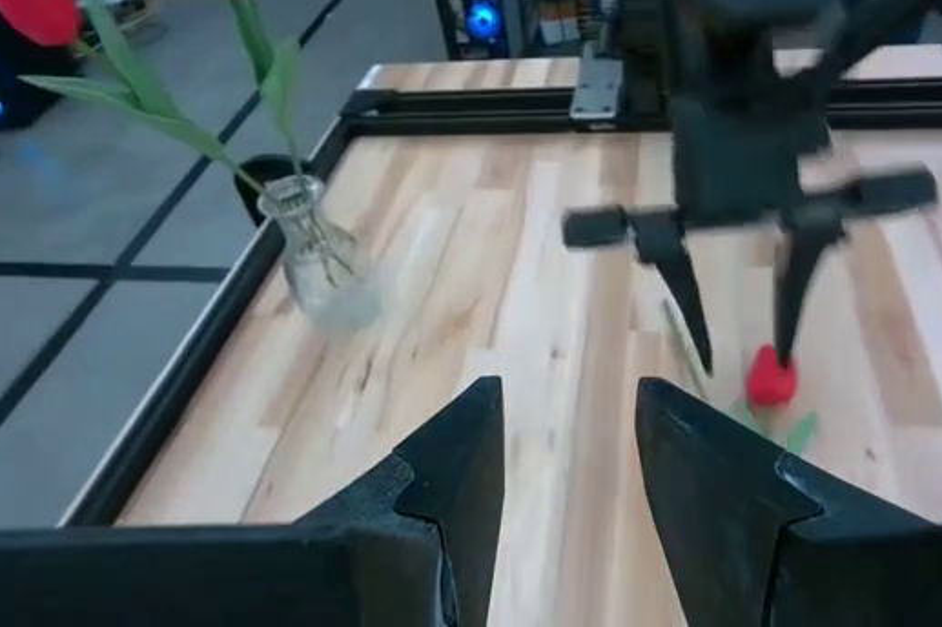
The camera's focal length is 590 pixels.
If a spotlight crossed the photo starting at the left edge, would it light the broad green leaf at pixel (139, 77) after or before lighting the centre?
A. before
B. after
A.
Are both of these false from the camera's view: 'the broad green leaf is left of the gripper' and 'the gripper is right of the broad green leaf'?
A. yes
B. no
B.
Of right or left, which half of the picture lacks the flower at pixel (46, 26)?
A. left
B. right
B.
